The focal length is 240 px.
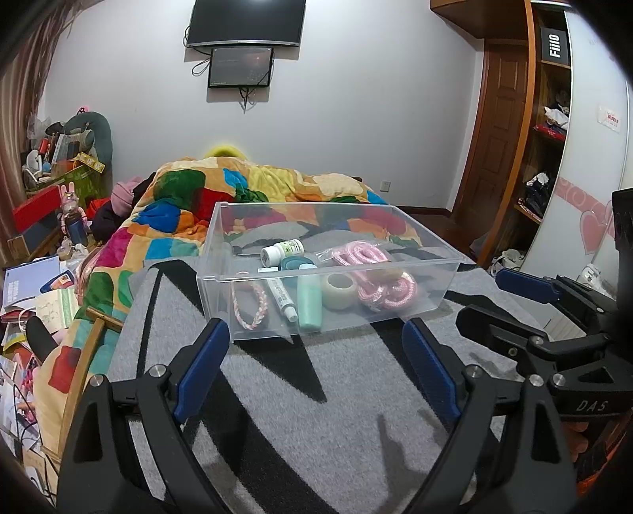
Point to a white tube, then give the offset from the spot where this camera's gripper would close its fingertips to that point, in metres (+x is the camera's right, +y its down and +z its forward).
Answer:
(282, 297), offset (-0.026, -0.003, 0.052)

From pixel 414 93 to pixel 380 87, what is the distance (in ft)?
1.089

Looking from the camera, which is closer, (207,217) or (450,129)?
(207,217)

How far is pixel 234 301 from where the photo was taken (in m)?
0.169

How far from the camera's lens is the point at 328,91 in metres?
1.433

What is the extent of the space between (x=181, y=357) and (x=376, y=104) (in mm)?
1982

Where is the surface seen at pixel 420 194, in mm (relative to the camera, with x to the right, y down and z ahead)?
(1023, -599, 2184)

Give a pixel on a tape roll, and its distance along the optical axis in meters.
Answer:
(339,290), 0.196 meters

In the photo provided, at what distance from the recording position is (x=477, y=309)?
4.11 inches

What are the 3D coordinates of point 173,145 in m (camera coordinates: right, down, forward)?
(-0.978, -0.750, 1.332)

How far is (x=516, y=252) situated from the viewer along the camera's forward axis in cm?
124.6

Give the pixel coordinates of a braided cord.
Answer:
(253,305)

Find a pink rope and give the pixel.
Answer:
(386,289)

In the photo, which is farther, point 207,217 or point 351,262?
point 207,217

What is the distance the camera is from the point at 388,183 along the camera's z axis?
201.1cm

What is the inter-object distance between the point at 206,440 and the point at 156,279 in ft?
0.672

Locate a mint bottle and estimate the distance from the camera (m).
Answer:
[309,299], 0.192 m

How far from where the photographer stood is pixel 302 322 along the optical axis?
20.6 centimetres

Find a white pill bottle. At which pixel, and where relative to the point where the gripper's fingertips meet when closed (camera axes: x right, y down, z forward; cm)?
(282, 250), offset (-4.1, -4.0, 15.9)

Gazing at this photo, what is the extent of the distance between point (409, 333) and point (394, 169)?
6.894 feet

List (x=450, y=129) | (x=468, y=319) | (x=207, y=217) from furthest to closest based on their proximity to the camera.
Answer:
(x=450, y=129) > (x=207, y=217) > (x=468, y=319)

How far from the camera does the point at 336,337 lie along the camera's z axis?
0.217 m

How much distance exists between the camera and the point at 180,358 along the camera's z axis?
0.239 ft
